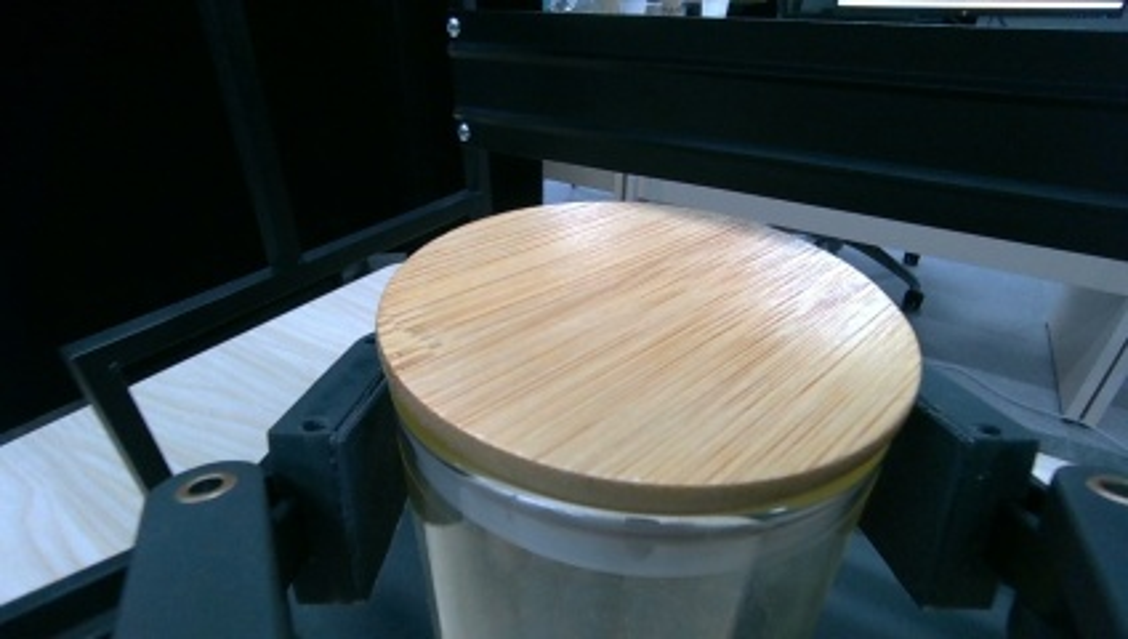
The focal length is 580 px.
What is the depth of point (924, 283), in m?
2.00
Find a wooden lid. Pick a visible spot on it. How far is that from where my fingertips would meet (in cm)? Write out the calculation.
Where the fingertips would meet: pixel (608, 364), depth ≈ 11.2 cm
Wooden lid: pixel (653, 363), depth ≈ 7.0 cm
Ahead = object depth - fingertip depth = 7.0 - 11.2 = -4.2 cm
Right of the fingertips ≈ 0.2 cm
Down from the fingertips ≈ -0.3 cm
Distance = √(ahead² + right² + down²) = √((-4.2)² + 0.2² + (-0.3)²) = 4.2 cm
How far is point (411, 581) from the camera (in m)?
0.26
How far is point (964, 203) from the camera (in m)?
0.20
